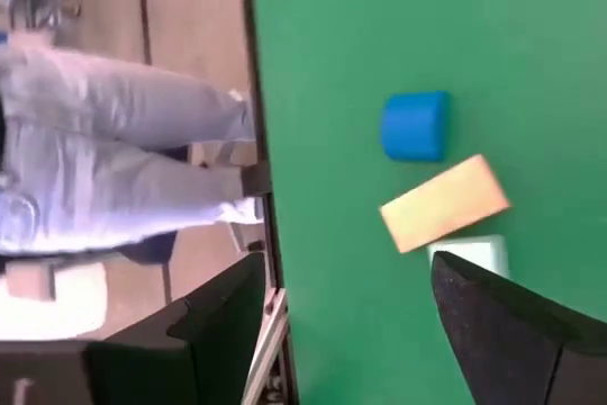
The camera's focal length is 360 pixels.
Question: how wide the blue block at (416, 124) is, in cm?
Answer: 3.6 cm

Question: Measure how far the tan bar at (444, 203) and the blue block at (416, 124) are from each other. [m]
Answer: 0.045 m

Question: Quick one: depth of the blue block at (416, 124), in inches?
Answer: 7.8 in

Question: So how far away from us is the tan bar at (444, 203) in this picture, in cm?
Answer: 19.7 cm

